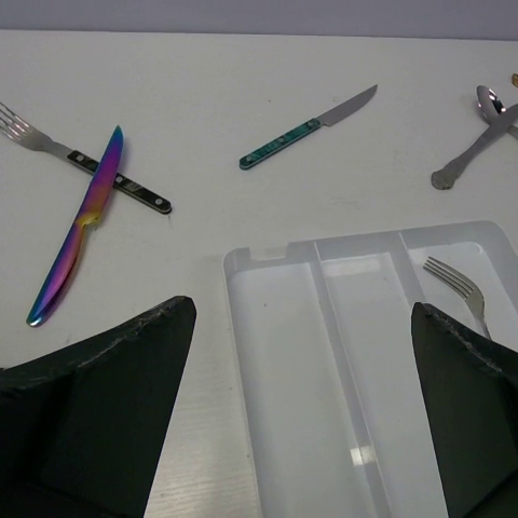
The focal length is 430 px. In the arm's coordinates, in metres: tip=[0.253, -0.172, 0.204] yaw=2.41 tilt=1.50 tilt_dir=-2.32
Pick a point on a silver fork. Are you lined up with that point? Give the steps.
Silver fork: pixel (13, 126)
Spot straight below the gripper: (261, 437)
Gap right in the image ≈ -0.270 m
Gap up in the image ≈ 0.277 m
Image right, in the arm's axes = (cos(yaw), sin(yaw)) = (cos(2.41), sin(2.41)) = (-0.744, 0.668)
Image up, in the arm's axes = (-sin(yaw), cos(yaw)) = (-0.668, -0.744)
Move = gap right × image right + gap up × image up = -0.270 × (-0.744, 0.668) + 0.277 × (-0.668, -0.744) = (0.016, -0.386) m
Goal = tip + move = (0.253, -0.172) + (0.016, -0.386) = (0.269, -0.558) m
Distance to move = √(0.016² + (-0.386)²) = 0.386 m
Lined up (within 0.02 m)? 0.386 ≥ 0.02, so no
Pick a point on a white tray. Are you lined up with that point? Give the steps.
White tray: pixel (321, 310)
Spot straight below the gripper: (261, 437)
Gap right in the image ≈ 0.042 m
Gap up in the image ≈ 0.104 m
Image right, in the arm's axes = (cos(yaw), sin(yaw)) = (cos(2.41), sin(2.41)) = (-0.744, 0.668)
Image up, in the arm's axes = (-sin(yaw), cos(yaw)) = (-0.668, -0.744)
Move = gap right × image right + gap up × image up = 0.042 × (-0.744, 0.668) + 0.104 × (-0.668, -0.744) = (-0.101, -0.049) m
Goal = tip + move = (0.253, -0.172) + (-0.101, -0.049) = (0.152, -0.221) m
Distance to move = √((-0.101)² + (-0.049)²) = 0.112 m
Lined up (within 0.02 m)? 0.112 ≥ 0.02, so no
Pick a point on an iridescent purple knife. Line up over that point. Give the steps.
Iridescent purple knife: pixel (95, 200)
Spot straight below the gripper: (261, 437)
Gap right in the image ≈ -0.166 m
Gap up in the image ≈ 0.191 m
Image right, in the arm's axes = (cos(yaw), sin(yaw)) = (cos(2.41), sin(2.41)) = (-0.744, 0.668)
Image up, in the arm's axes = (-sin(yaw), cos(yaw)) = (-0.668, -0.744)
Move = gap right × image right + gap up × image up = -0.166 × (-0.744, 0.668) + 0.191 × (-0.668, -0.744) = (-0.004, -0.253) m
Goal = tip + move = (0.253, -0.172) + (-0.004, -0.253) = (0.249, -0.425) m
Distance to move = √((-0.004)² + (-0.253)²) = 0.253 m
Lined up already (within 0.02 m)? 0.253 ≥ 0.02, so no
